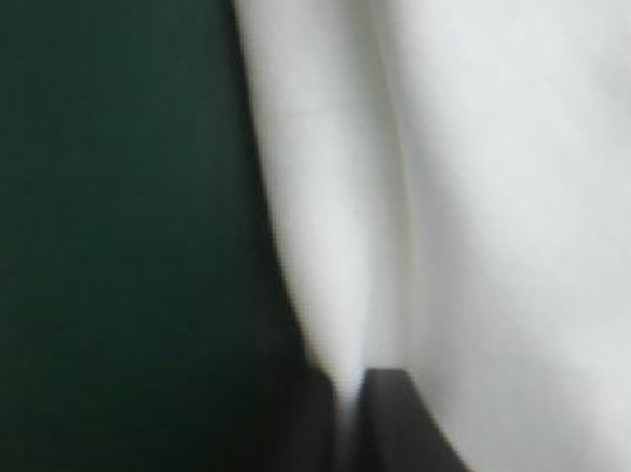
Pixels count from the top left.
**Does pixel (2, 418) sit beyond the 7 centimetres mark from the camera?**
Yes

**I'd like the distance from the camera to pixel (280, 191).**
12.9 centimetres

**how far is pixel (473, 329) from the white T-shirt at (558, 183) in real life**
2.8 centimetres

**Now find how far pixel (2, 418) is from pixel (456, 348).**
6.6 centimetres

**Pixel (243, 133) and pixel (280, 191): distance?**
1.1 centimetres

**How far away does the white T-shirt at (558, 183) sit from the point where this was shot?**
13.6 centimetres

